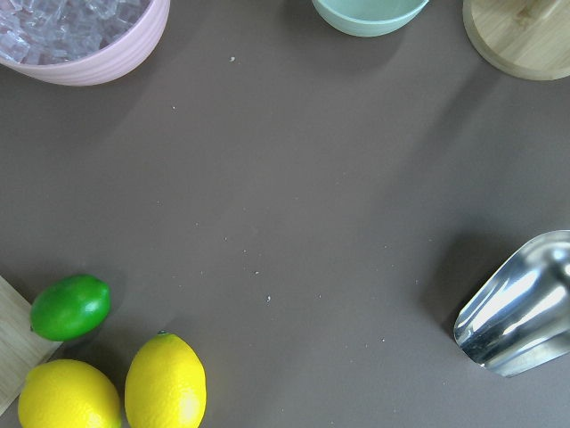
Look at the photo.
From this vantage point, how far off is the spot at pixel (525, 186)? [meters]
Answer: ~0.410 meters
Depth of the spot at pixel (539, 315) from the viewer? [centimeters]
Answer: ~36.8 centimeters
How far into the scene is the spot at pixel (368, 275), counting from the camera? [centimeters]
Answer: ~39.8 centimeters
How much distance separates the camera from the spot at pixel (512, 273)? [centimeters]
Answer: ~36.7 centimeters
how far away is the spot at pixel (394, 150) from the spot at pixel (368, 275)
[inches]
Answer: ~5.1 inches
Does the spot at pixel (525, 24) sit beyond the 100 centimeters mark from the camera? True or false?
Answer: False
